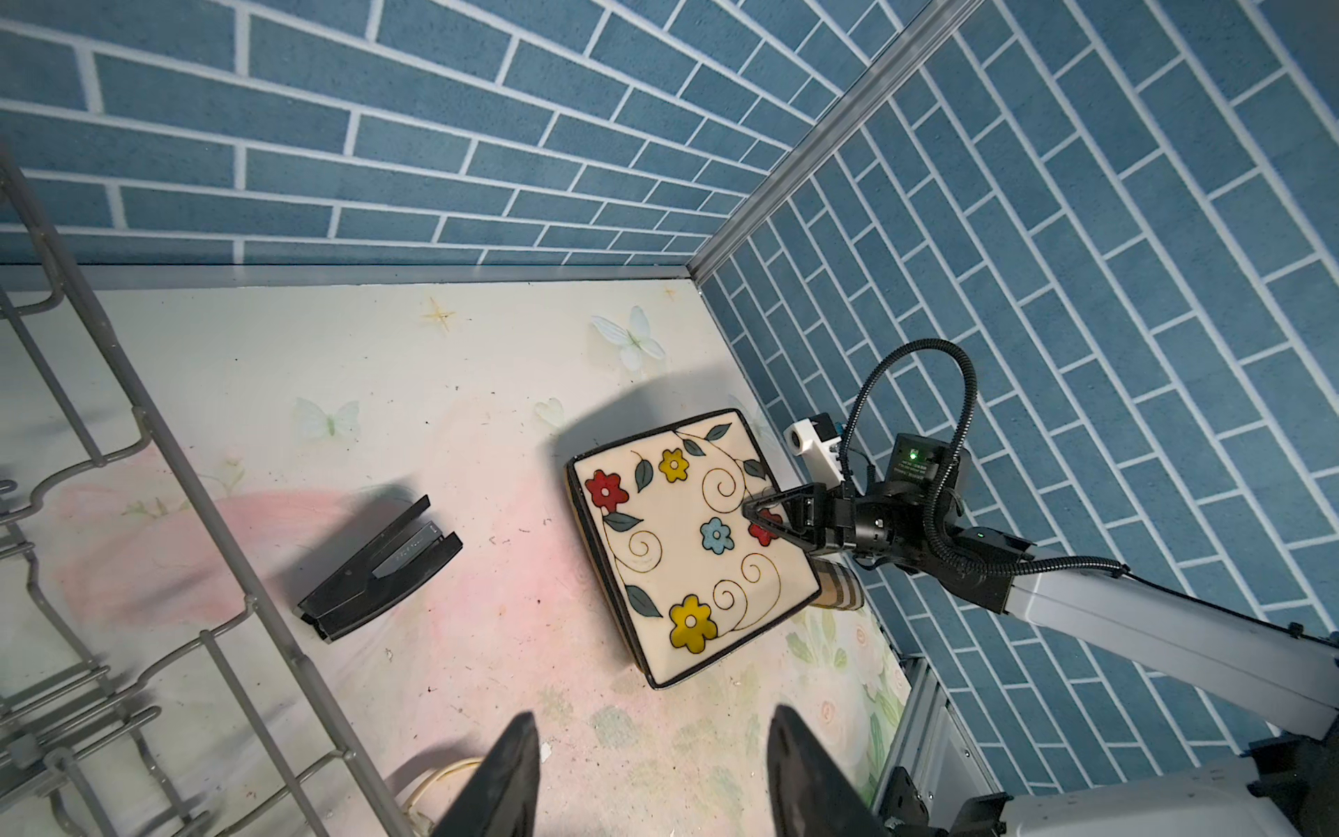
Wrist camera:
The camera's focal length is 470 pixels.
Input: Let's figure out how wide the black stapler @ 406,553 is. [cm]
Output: 4 centimeters
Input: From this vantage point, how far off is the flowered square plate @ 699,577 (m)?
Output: 0.46 meters
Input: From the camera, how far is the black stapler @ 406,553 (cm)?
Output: 33 centimeters
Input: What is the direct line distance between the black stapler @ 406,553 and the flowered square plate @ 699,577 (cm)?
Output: 26 centimeters
